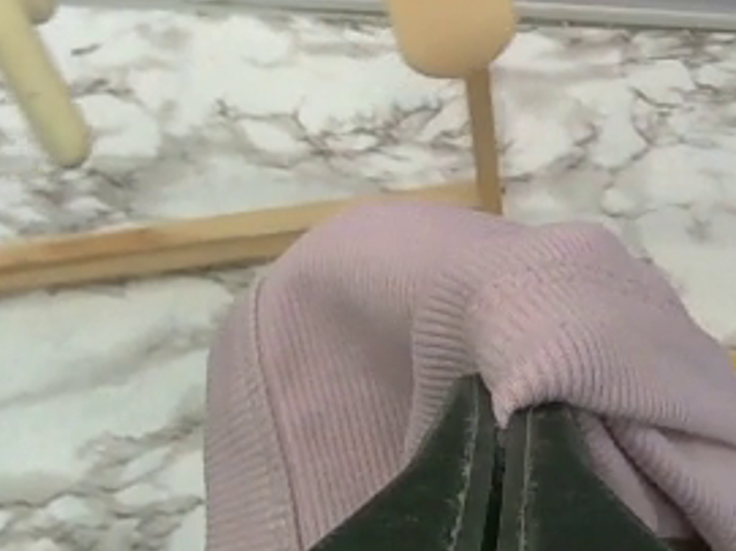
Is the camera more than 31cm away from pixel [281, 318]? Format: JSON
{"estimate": false}
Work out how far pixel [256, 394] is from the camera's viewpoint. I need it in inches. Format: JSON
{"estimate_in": 6.8}
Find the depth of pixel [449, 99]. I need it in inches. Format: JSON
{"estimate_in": 27.7}
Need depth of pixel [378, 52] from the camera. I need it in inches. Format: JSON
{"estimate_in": 28.8}
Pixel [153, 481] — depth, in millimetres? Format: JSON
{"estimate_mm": 602}
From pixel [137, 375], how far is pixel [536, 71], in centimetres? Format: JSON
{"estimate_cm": 31.5}
